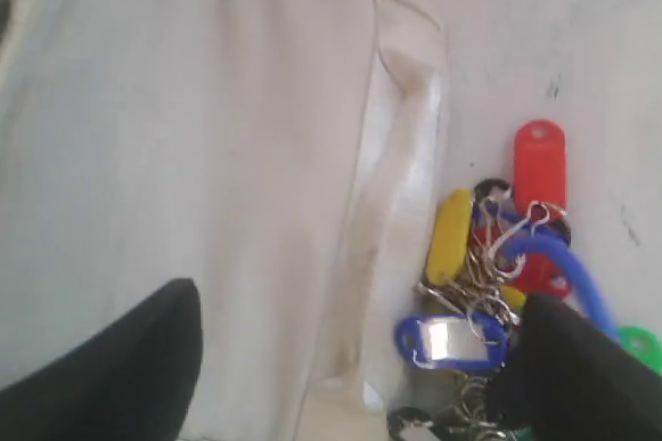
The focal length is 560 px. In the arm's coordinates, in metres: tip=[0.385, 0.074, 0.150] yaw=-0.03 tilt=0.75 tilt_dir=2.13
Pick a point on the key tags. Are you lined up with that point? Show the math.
Key tags: pixel (490, 270)
Spot straight below the gripper: (482, 325)
Offset right in the image ≈ 0.001 m
Offset up in the image ≈ 0.021 m
Image right, in the arm's axes = (cos(yaw), sin(yaw)) = (cos(-0.03), sin(-0.03)) = (1.000, -0.030)
Image up, in the arm's axes = (-sin(yaw), cos(yaw)) = (0.030, 1.000)
Move = offset right * image right + offset up * image up = 0.001 * (1.000, -0.030) + 0.021 * (0.030, 1.000) = (0.002, 0.021) m
Target = tip + move = (0.385, 0.074) + (0.002, 0.021) = (0.387, 0.095) m
Length of the move = sqrt(0.002^2 + 0.021^2) = 0.021 m
Lined up (within 0.02 m)? 0.021 >= 0.02, so no
